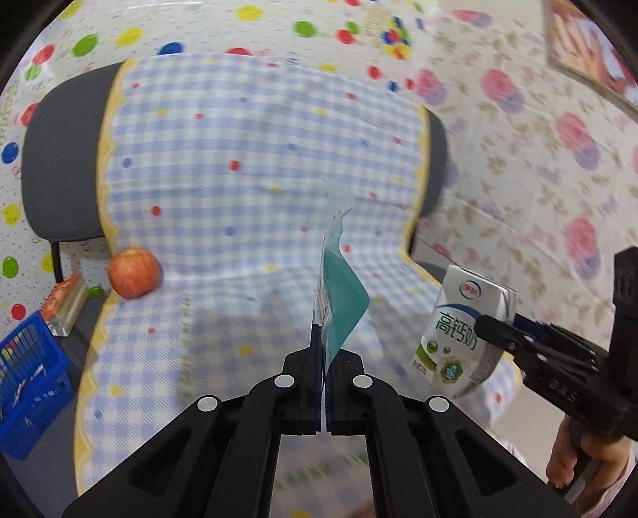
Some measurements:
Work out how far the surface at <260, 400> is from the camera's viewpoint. 6.5 centimetres
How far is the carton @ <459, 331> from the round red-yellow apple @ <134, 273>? 37.7 centimetres
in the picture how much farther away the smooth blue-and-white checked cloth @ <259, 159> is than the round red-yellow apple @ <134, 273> 5.4 centimetres
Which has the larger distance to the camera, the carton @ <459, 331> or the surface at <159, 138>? the surface at <159, 138>
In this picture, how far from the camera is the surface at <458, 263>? 66.8 centimetres
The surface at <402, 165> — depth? 42.8 centimetres
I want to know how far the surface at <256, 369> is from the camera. 22.0 centimetres
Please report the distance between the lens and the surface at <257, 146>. 30.4 centimetres
